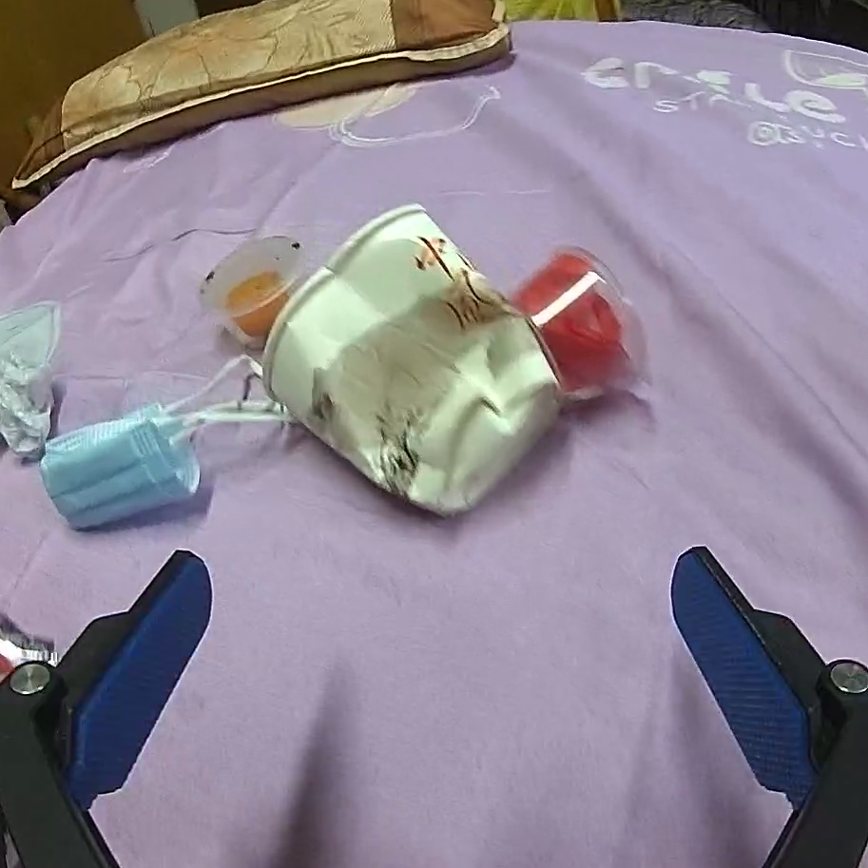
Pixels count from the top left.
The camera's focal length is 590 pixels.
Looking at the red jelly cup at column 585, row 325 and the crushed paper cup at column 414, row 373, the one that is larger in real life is the crushed paper cup.
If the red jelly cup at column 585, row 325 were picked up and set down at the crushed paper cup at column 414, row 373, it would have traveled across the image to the left.
